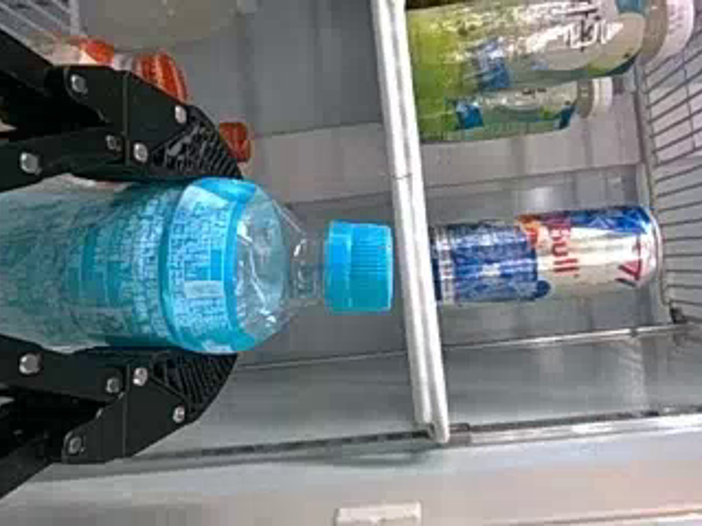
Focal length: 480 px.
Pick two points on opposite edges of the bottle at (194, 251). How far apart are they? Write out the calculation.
Real size ≈ 5.2 cm
Endpoints: (194, 183), (194, 349)
Apparent size = 349 − 183 = 166 px
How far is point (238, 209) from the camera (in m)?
0.150
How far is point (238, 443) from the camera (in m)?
0.296
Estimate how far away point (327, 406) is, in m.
0.358
